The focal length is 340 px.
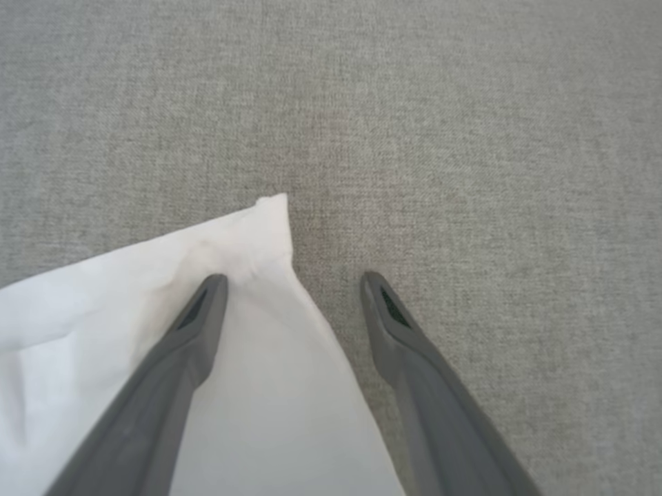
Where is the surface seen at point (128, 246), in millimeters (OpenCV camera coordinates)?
(-56, -1, 89)

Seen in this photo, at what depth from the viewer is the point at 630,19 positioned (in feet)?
0.46

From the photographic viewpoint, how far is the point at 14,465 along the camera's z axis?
0.233 ft

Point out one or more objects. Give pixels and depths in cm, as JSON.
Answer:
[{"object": "sleeve", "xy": [249, 385], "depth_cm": 8.9}]

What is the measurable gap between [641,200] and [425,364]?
3.80 inches

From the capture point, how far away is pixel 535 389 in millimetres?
92

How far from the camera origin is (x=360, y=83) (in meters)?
0.12

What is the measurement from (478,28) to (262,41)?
7.7 centimetres

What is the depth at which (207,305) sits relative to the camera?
0.08m

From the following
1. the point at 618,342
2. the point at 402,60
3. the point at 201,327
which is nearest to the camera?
the point at 201,327

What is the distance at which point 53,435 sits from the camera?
0.246 ft

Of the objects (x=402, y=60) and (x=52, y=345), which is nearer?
(x=52, y=345)

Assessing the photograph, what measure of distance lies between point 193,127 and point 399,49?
0.07 m

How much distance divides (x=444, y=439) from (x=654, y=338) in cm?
8.4

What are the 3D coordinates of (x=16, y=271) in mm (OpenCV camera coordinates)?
(-85, 6, 84)

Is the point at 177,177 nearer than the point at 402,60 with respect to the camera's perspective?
Yes

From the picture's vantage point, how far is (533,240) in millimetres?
106

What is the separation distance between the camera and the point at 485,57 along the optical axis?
124mm
